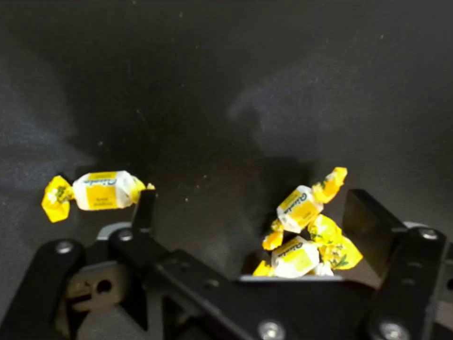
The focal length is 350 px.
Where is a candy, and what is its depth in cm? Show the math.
Pixel: (103, 190)
Edges: (42, 201), (140, 181)
Apparent span = sqrt((140 - 42)^2 + (201 - 181)^2) = 100 px
Physical span ≈ 4.6 cm
Depth = focal length * physical span / apparent span = 350 * 4.6 / 100 = 16.1 cm
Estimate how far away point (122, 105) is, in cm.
16.0
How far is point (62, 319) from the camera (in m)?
0.082
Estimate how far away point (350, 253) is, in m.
0.187
